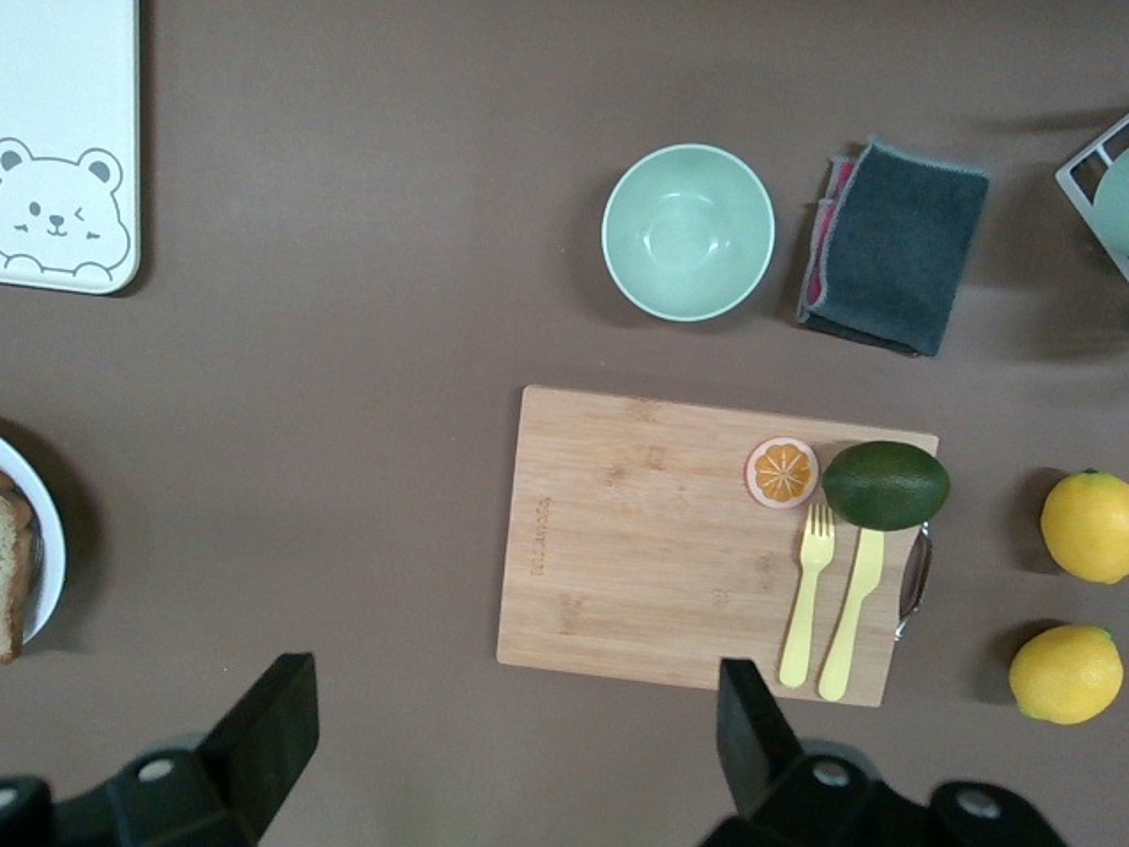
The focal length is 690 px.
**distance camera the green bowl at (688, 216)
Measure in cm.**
Around 50.9 cm

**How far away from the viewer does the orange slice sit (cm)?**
Around 53.6 cm

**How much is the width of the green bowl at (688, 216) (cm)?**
Around 11.9 cm

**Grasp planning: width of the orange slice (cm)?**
Around 5.7 cm

